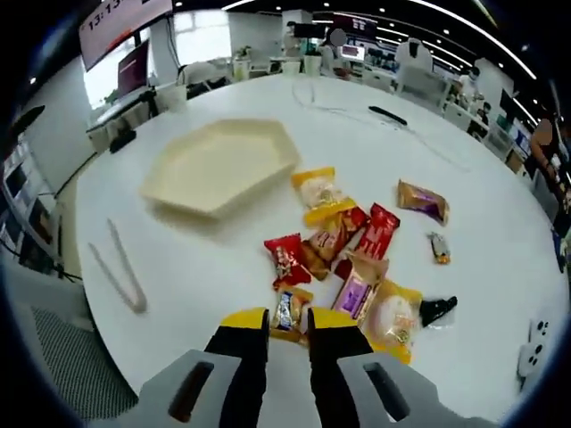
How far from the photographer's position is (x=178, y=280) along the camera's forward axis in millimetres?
144

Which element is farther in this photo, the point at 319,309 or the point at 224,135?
the point at 224,135

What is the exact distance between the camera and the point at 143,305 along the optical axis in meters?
0.12

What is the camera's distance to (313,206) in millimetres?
184

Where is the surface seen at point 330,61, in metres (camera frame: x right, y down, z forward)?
(0.450, -1.710, 1.436)

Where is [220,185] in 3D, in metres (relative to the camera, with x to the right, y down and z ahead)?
(-0.080, -0.042, 0.213)

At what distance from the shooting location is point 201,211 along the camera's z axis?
159 mm

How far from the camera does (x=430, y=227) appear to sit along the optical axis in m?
0.18

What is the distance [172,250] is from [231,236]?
0.212 feet

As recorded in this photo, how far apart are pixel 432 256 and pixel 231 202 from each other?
21.3cm

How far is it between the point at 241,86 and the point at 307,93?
30.3cm

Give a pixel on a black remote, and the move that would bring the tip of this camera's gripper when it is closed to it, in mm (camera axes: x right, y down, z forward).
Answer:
(390, 114), offset (255, -334, 255)

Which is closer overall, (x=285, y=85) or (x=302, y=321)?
(x=302, y=321)

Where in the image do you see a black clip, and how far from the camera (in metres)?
[437,310], 0.113 metres

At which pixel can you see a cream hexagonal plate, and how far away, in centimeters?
(219, 165), 23.9 centimeters

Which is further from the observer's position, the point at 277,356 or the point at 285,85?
the point at 285,85

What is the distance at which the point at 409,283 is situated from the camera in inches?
5.61

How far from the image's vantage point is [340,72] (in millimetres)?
1499

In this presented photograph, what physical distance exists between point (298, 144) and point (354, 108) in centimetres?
28.7

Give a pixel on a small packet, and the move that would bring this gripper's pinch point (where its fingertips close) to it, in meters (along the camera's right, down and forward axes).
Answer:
(285, 309), offset (-0.013, 0.009, -0.001)

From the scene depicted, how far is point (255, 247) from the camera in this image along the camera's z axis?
168 mm
